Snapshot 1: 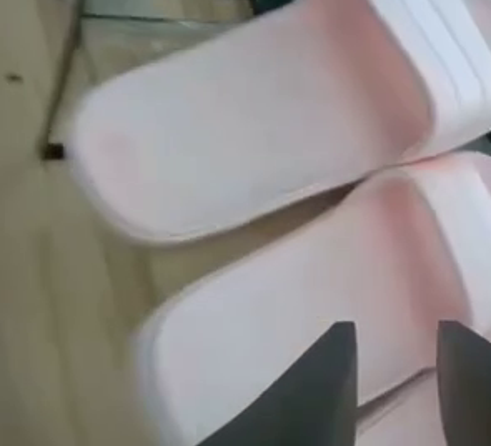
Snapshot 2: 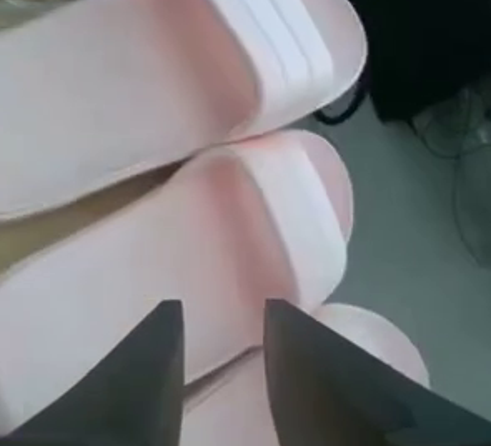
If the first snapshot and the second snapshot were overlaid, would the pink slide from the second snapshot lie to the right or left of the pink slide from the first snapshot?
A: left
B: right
A
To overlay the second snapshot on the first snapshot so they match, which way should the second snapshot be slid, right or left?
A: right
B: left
A
